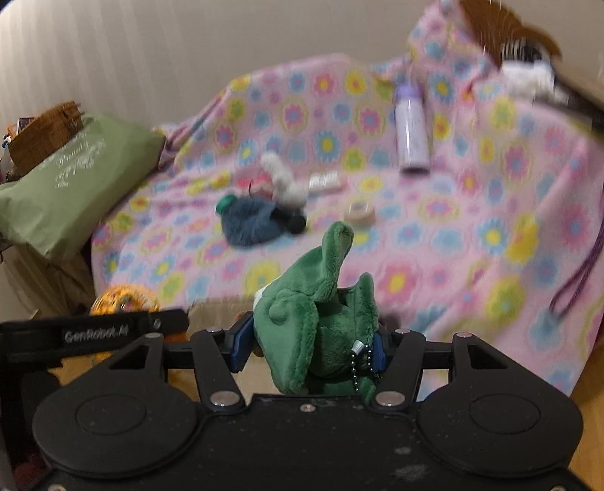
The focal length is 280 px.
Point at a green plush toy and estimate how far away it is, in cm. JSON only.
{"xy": [309, 323], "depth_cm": 10.2}
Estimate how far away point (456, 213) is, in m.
0.381
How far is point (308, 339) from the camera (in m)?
0.099
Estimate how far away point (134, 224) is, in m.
0.561
